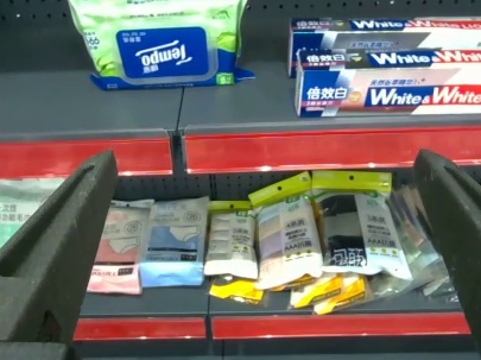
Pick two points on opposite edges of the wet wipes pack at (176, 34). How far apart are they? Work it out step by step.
Real size ≈ 16.3 cm
Edges: (84, 37), (239, 32)
Size in pixels = √((239 − 84)² + (37 − 32)²) = 155 px
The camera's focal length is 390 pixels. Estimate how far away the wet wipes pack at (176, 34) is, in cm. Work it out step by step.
Distance from the camera = focal length × real size / size in pixels = 390 × 16.3 / 155 = 41.0 cm
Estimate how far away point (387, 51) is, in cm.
37.2
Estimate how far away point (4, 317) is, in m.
0.070
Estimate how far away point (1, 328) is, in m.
0.068
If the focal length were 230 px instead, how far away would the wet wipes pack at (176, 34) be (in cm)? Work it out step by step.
Distance from the camera = focal length × real size / size in pixels = 230 × 16.3 / 155 = 24.2 cm
